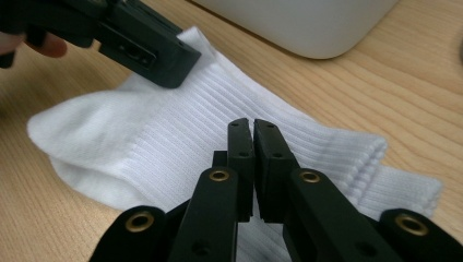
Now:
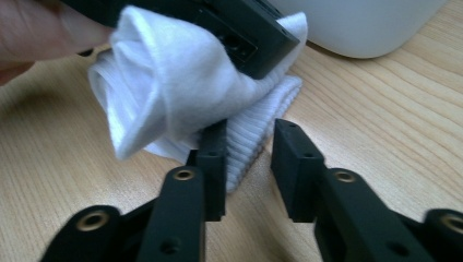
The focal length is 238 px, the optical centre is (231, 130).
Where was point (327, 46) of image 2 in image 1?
[291, 49]
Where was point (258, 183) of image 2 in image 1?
hidden
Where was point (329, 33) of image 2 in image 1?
[291, 38]
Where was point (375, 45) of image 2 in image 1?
[330, 47]
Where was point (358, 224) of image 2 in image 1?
on the gripper
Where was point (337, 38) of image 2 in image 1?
[299, 42]
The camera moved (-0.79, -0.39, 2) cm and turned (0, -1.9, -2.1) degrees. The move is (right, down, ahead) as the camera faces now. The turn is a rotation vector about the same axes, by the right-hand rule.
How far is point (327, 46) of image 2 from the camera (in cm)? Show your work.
Match in image 1: (291, 49)
Lens distortion: small
With the camera's turn undone = (291, 49) rotated by (0, 1.9, 2.1) degrees = (302, 51)
Parallax in x = 302 - 327 = -25 px
Pixels from centre = 302 - 231 = 71 px
Depth = (focal length × move right - pixels from centre × move ahead) / parallax = (238 × (-0.79) - 71 × 2) / (-25) = (-188.02 - 142) / (-25) = -330.02 / (-25) = 13.2 cm
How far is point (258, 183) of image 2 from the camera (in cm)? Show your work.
Match in image 1: hidden, so can't triangulate
Depth by eye ≈ 10.5 cm
